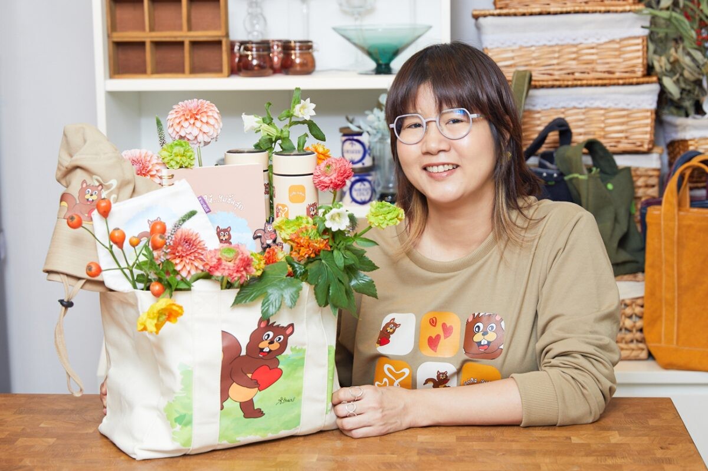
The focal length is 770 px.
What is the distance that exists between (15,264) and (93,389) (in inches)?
20.2

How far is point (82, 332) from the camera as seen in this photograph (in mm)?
2596

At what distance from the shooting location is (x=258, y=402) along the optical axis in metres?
1.03

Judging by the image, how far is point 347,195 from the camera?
7.34 feet

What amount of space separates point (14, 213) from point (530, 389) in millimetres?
1847

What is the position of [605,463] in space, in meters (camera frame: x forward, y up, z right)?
(1.01, -0.30, 0.33)

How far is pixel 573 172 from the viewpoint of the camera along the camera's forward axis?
2.11 m

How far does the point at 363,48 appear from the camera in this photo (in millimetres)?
2180

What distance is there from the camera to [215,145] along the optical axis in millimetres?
2547

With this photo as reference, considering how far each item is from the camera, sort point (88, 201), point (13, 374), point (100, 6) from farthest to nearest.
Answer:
point (13, 374) → point (100, 6) → point (88, 201)

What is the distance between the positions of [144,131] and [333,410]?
5.35 feet

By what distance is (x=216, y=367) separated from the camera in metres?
0.99

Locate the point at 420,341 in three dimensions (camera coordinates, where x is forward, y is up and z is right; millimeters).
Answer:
(1389, -190, 119)

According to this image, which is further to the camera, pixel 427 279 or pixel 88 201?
pixel 427 279

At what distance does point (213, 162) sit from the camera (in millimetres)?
2521

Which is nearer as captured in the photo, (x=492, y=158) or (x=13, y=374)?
(x=492, y=158)

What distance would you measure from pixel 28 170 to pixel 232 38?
0.76 m

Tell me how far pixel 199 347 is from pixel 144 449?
0.16 meters

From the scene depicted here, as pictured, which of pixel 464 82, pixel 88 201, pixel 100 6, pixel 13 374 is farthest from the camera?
pixel 13 374

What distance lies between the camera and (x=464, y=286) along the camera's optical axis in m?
1.40

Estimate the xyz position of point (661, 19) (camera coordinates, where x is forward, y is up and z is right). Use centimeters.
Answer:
(227, 63, 90)

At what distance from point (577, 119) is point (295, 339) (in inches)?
58.8

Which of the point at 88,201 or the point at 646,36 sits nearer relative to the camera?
the point at 88,201
